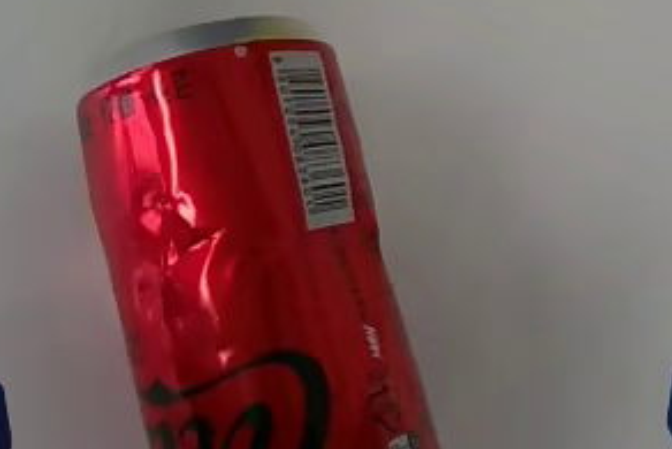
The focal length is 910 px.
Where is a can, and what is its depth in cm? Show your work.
Position in the image: (268, 323)
Opposite edges: (130, 364), (394, 298)
Apparent size = √((394 - 130)² + (364 - 298)²) = 272 px
True size ≈ 4.8 cm
Distance from the camera = focal length · true size / apparent size = 910 · 4.8 / 272 = 16.1 cm
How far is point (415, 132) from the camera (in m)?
0.215
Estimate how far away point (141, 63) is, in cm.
15.7
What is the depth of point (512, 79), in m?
0.223
